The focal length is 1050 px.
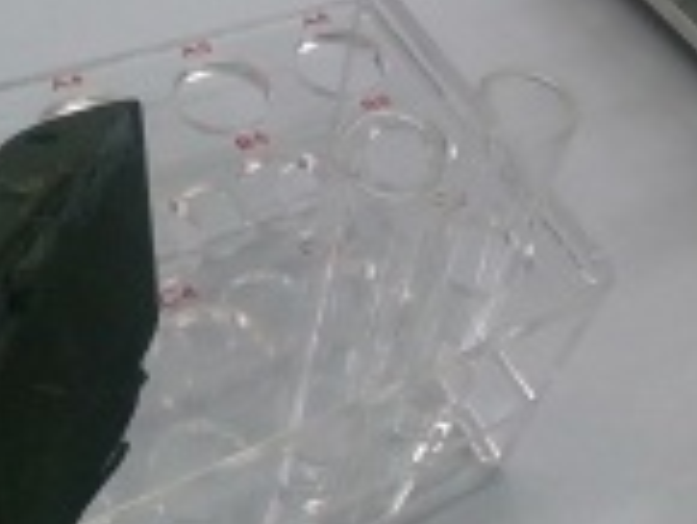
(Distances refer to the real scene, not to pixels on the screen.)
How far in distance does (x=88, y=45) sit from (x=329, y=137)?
0.128 m

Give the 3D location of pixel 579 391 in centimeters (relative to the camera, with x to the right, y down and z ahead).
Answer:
(5.4, 3.0, 24.4)

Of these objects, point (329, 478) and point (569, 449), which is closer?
point (329, 478)

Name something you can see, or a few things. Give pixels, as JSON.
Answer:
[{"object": "clear rack", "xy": [194, 295]}]

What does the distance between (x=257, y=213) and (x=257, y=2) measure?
151mm

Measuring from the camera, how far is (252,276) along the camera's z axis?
0.165 metres

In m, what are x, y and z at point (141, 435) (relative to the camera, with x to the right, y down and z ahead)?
(-0.028, 0.024, 0.150)

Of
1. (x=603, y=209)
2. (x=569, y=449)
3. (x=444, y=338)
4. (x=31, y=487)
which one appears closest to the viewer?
(x=31, y=487)

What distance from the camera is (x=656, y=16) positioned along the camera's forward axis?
1.080ft

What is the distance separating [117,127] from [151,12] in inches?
8.53

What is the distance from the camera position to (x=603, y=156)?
0.290 meters

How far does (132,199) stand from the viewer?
0.093 metres

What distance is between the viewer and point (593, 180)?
0.283 metres

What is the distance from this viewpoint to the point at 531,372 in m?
0.245

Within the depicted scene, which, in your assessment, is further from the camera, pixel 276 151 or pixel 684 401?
pixel 684 401

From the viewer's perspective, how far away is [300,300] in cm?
16.4

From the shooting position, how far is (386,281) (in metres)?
0.169

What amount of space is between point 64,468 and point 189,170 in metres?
0.099
